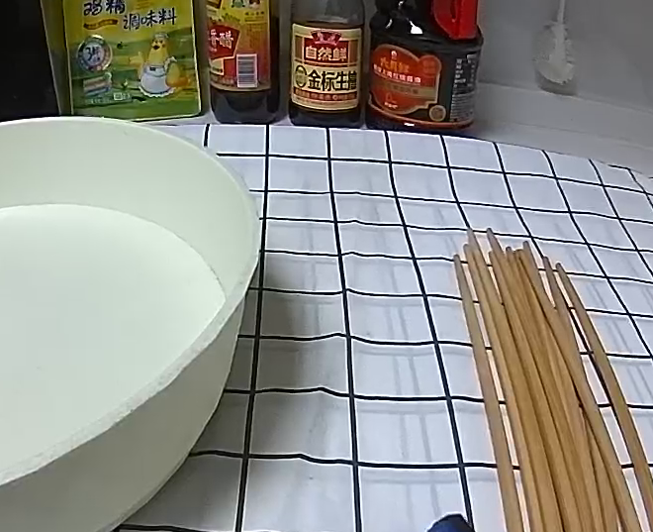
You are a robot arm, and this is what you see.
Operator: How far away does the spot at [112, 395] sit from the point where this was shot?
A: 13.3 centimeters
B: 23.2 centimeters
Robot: B
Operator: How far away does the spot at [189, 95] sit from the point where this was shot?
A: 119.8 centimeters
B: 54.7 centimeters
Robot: B
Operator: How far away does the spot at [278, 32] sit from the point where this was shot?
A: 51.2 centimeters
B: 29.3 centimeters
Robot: A
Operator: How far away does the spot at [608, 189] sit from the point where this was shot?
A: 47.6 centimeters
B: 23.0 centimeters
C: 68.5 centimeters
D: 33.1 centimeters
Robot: A
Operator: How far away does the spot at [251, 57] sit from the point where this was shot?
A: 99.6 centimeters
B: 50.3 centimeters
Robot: B
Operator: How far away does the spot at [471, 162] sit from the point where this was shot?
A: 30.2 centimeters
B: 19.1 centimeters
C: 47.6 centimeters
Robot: C
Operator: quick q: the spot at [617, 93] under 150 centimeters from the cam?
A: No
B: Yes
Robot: B
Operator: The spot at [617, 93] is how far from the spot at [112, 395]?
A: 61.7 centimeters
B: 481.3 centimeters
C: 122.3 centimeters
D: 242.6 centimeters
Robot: A
